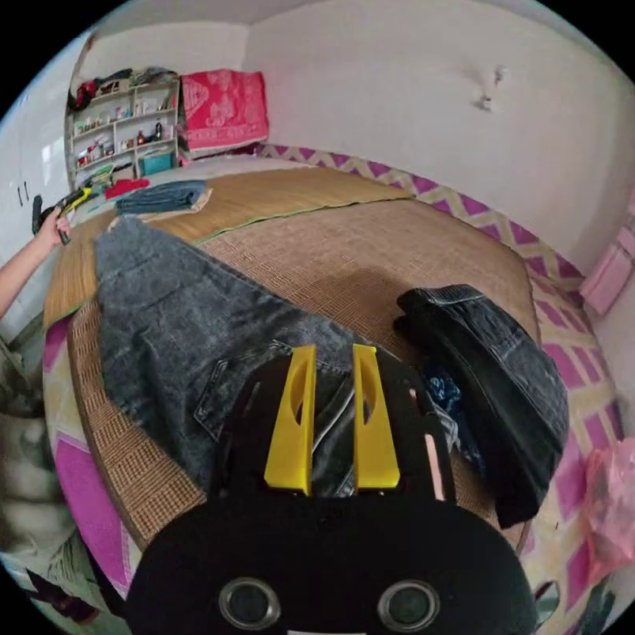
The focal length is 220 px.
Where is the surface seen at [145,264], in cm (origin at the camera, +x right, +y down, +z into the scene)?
(-40.9, -13.7, 45.1)

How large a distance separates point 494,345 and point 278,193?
3.247ft

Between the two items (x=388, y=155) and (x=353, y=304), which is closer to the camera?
(x=353, y=304)

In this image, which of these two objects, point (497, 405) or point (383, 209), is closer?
point (497, 405)

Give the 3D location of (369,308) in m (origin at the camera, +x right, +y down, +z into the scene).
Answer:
(0.100, -0.020, 0.429)

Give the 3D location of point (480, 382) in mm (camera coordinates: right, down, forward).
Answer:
(224, 83, 252)

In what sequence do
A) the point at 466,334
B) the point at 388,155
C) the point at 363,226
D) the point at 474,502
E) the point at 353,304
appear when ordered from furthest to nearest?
the point at 388,155 → the point at 363,226 → the point at 353,304 → the point at 466,334 → the point at 474,502

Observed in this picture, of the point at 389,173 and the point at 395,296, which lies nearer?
the point at 395,296

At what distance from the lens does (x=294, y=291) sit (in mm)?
439

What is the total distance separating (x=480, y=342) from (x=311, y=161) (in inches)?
81.55

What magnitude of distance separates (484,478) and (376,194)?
1.326 metres

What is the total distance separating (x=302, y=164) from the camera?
1701 mm

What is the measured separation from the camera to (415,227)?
2.844 feet

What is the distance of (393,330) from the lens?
392 millimetres

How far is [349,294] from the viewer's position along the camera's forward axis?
17.79 inches

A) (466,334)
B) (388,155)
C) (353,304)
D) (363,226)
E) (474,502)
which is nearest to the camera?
(474,502)

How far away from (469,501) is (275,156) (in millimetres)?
2668

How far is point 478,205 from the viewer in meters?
1.116

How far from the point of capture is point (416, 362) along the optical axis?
1.120 ft

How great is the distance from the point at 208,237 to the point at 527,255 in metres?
1.639

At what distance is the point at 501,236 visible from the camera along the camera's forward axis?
3.546ft

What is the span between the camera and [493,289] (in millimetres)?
608

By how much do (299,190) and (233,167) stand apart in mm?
907
